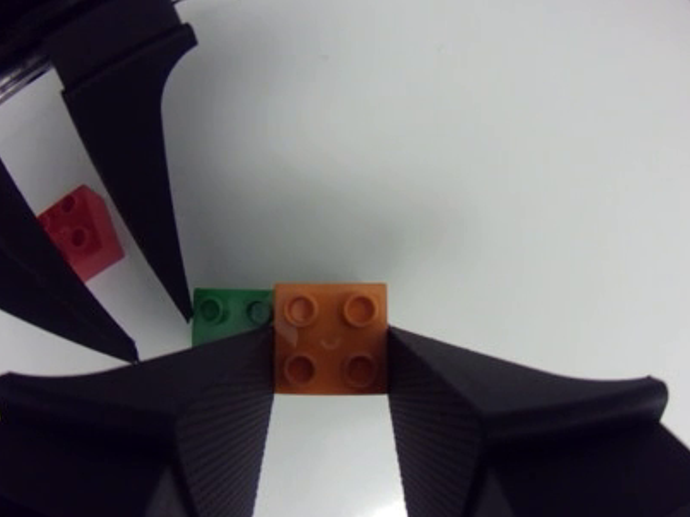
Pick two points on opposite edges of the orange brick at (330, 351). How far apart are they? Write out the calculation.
Physical span ≈ 3.1 cm
Edges: (330, 285), (330, 394)
Span in pixels = 394 - 285 = 109 px
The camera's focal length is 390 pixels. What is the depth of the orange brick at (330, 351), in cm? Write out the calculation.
Distance from the camera = focal length × physical span / span in pixels = 390 × 3.1 / 109 = 11.1 cm
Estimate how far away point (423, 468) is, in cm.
6.4
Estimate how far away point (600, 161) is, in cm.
17.4
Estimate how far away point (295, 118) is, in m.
0.168
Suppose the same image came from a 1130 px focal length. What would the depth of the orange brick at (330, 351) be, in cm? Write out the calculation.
Distance from the camera = focal length × physical span / span in pixels = 1130 × 3.1 / 109 = 32.1 cm
